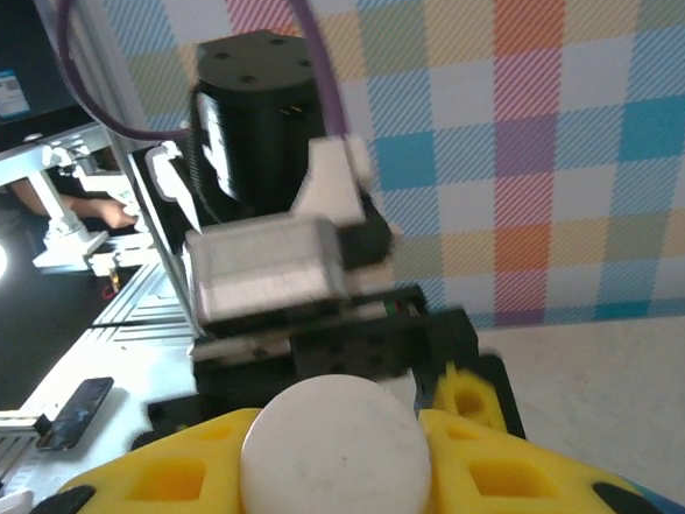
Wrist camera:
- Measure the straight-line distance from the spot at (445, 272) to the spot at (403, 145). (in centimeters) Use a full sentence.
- The 3D distance between the spot at (445, 272) and the spot at (403, 145) comes to 24.1 cm.
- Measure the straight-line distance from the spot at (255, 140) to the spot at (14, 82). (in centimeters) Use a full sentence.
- The 3D distance between the spot at (255, 140) and the spot at (14, 82) comes to 77.6 cm.
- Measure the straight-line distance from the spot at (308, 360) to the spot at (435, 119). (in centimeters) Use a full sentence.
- The 3D distance between the spot at (308, 360) and the spot at (435, 119) comes to 57.7 cm.
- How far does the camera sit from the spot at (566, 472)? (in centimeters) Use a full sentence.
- The camera is separated from the spot at (566, 472) by 6.5 cm.
